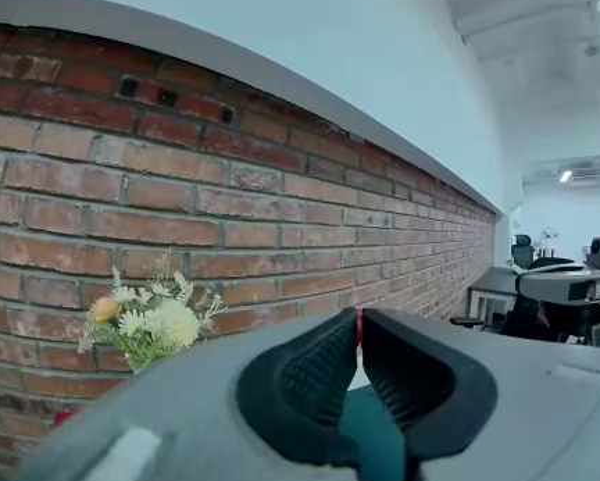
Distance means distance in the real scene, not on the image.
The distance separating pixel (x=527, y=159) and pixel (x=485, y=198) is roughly 168.6 cm.
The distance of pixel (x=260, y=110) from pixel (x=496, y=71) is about 266.4 cm.
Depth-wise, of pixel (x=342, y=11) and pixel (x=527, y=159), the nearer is pixel (x=342, y=11).
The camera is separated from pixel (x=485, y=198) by 105.4 cm.
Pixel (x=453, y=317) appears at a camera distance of 101.6 cm.
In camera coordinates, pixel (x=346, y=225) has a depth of 57.5 cm.
